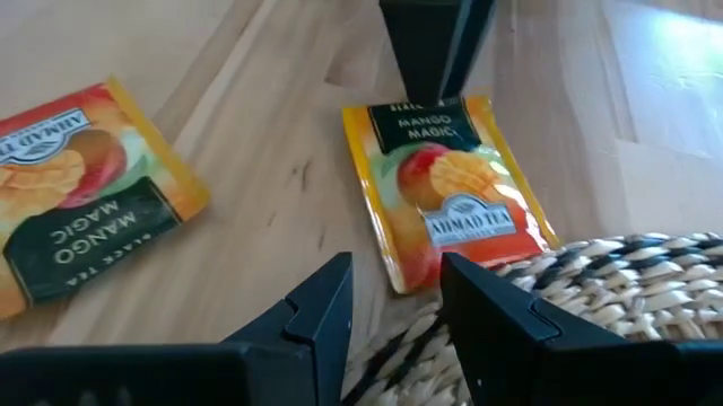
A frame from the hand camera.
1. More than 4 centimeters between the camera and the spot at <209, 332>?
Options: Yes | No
Yes
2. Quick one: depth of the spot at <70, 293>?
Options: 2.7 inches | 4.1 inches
4.1 inches
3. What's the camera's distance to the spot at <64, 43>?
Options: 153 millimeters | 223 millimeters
153 millimeters
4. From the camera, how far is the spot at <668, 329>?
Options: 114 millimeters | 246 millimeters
114 millimeters
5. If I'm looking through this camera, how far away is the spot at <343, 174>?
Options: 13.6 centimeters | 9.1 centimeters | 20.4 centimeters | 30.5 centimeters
13.6 centimeters
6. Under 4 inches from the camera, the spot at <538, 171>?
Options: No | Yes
No
